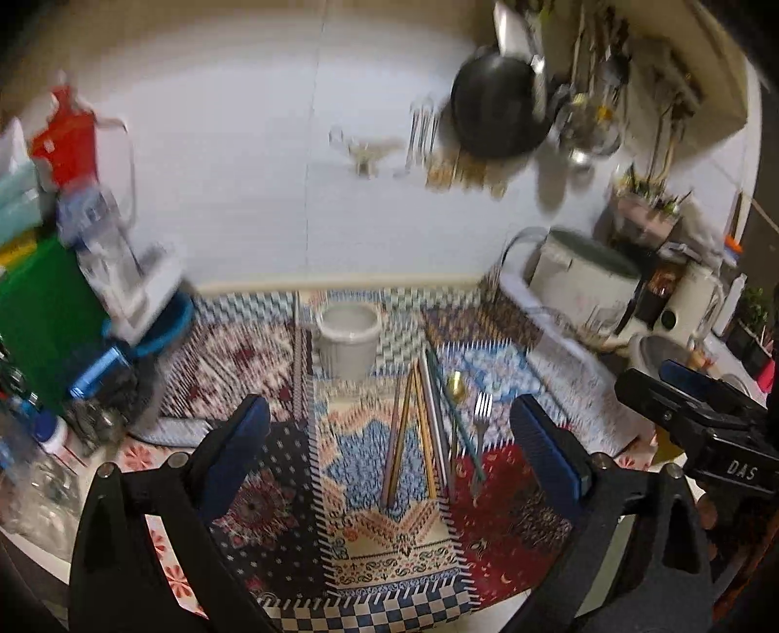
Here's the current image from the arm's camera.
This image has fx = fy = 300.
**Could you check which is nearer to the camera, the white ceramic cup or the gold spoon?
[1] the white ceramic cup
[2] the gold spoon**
1

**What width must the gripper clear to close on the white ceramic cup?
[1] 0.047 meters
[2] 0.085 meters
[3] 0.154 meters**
2

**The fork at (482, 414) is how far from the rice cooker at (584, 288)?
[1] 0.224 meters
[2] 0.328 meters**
2

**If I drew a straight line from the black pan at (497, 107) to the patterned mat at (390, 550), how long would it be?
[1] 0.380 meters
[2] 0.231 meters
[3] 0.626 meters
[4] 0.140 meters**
3

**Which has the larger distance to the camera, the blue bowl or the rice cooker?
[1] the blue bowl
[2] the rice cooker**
2

